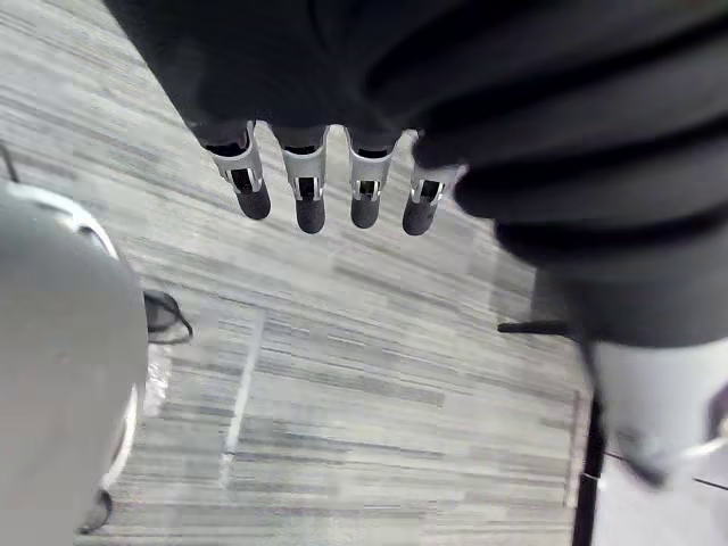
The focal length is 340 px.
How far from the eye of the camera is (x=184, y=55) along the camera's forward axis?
0.061m

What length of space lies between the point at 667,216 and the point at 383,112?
0.070 m

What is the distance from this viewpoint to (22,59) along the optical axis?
0.466 meters

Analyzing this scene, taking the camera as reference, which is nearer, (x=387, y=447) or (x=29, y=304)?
(x=29, y=304)

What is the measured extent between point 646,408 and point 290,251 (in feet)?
1.907

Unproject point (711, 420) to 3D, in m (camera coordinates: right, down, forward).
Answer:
(0.136, 0.055, 0.136)

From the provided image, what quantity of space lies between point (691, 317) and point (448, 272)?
2.418ft

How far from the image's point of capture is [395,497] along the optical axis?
732 mm

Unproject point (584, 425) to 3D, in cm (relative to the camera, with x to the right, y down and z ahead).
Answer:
(62.2, 42.2, 101.5)

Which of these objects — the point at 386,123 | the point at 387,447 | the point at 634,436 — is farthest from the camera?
the point at 387,447

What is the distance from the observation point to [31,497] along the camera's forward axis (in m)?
0.138

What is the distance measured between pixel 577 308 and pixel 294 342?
0.574 metres

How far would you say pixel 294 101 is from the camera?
3.15 inches

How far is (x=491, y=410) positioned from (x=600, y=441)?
0.365m

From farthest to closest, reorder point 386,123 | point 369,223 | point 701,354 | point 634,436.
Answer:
point 369,223
point 634,436
point 701,354
point 386,123

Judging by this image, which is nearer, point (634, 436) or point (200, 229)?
point (634, 436)

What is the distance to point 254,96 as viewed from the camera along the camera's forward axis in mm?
74

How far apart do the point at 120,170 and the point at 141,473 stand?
1.505ft

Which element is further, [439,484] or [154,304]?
[439,484]

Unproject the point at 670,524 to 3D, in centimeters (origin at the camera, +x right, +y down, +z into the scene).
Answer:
(69.2, 56.3, 78.7)

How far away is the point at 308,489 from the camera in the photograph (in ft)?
2.103

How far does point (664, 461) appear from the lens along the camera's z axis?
15.5 centimetres

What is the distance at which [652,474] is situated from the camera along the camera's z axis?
0.168 m
